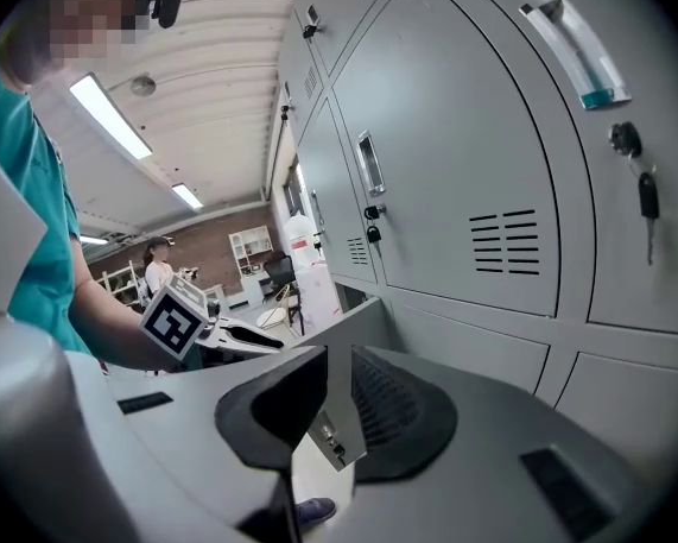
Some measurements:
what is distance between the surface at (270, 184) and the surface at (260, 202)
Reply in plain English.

The direct distance between the surface at (270, 184) and the surface at (260, 202) works out to 65.7 centimetres.

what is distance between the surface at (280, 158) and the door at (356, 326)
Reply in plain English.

The direct distance between the surface at (280, 158) and the door at (356, 326) works out to 326.4 centimetres.

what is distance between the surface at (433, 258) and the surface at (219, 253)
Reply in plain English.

The direct distance between the surface at (433, 258) and the surface at (219, 253) works out to 507.7 centimetres.

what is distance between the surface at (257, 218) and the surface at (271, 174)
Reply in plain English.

The direct distance between the surface at (257, 218) and the surface at (271, 174) works out to 143.8 centimetres.

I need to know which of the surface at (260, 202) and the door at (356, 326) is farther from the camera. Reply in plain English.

Ranking the surface at (260, 202) and the door at (356, 326) by depth, the farther comes out as the surface at (260, 202).

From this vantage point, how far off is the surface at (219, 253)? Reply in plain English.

The estimated depth of the surface at (219, 253) from the camera is 412.1 centimetres.

